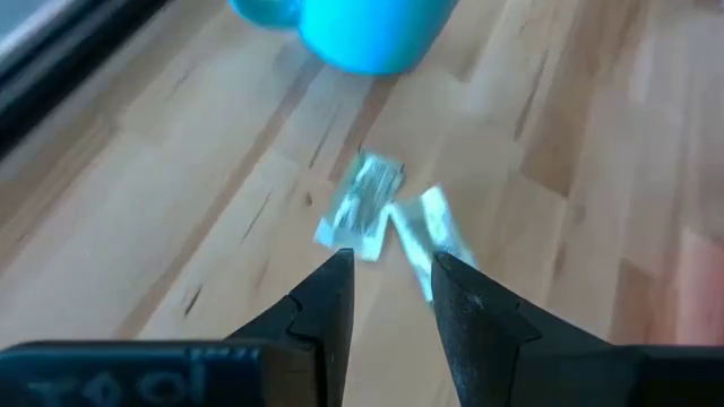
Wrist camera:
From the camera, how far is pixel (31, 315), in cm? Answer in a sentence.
From the lens, pixel (31, 315) is about 15.1 cm away.

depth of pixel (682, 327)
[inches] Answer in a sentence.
The camera is separated from pixel (682, 327) by 9.0 in.

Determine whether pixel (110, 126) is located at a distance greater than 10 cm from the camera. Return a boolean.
True

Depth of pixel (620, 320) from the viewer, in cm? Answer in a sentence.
The depth of pixel (620, 320) is 21.8 cm.

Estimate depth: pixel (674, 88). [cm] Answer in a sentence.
The camera sees pixel (674, 88) at a depth of 30.6 cm.

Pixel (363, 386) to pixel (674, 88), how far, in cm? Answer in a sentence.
Between pixel (363, 386) and pixel (674, 88), the distance is 34.8 cm.

